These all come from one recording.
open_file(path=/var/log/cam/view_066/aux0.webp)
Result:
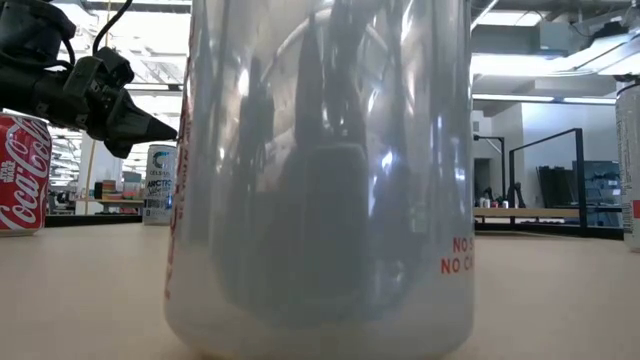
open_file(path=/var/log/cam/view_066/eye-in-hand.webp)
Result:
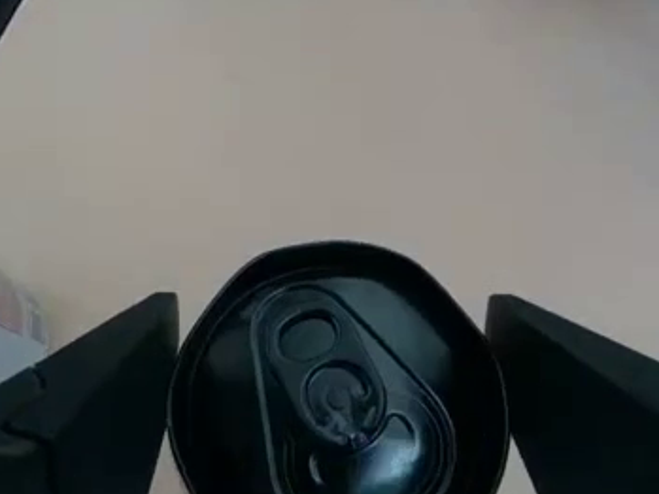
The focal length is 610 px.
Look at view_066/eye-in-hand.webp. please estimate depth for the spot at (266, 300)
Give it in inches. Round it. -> 4 inches
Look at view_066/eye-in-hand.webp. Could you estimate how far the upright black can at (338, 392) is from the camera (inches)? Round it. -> 4 inches
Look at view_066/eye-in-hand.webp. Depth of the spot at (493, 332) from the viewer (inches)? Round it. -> 4 inches
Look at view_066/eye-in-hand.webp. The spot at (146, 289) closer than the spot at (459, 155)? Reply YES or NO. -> YES
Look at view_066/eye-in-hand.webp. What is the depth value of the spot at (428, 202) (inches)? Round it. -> 12 inches
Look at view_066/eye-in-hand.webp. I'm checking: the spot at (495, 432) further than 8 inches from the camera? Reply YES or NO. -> NO
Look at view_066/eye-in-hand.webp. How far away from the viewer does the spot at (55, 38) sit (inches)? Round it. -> 13 inches
